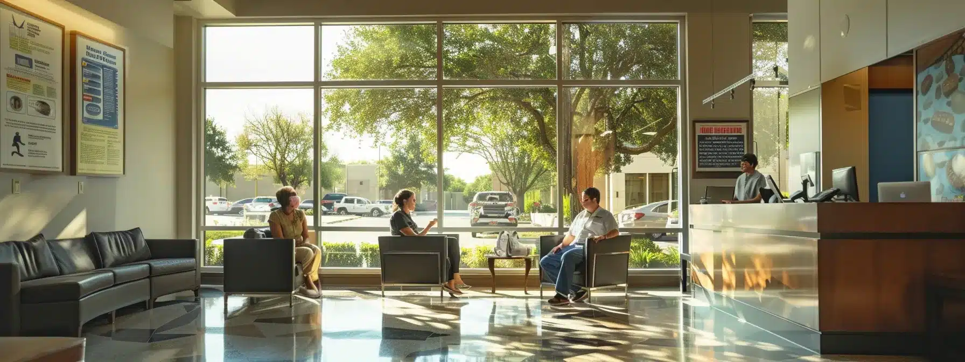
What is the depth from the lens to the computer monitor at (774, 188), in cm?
620.5
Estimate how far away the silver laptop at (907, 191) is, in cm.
519.9
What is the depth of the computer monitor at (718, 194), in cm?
870.3
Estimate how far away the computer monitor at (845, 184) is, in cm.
543.0
